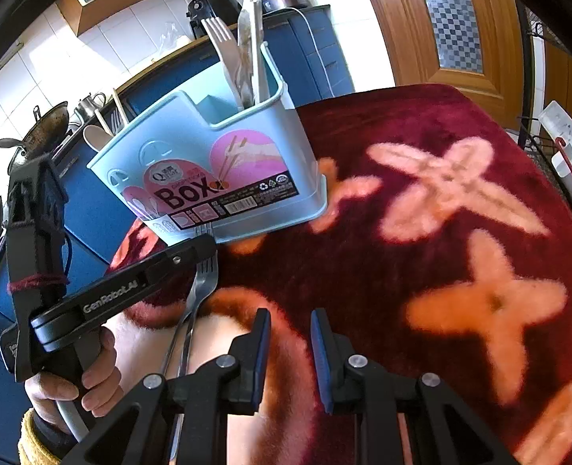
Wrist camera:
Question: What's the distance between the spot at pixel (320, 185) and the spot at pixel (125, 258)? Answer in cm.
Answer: Roughly 29.1 centimeters.

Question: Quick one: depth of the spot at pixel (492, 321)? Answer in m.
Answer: About 0.089 meters.

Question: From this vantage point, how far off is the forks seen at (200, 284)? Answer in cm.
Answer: Maybe 19.3 centimeters.

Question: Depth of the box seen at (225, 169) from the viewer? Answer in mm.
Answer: 170 millimeters or so.

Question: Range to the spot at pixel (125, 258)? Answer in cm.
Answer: Roughly 30.1 centimeters from the viewpoint.

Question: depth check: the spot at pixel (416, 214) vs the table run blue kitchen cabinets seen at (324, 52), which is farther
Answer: The table run blue kitchen cabinets seen at (324, 52) is more distant.

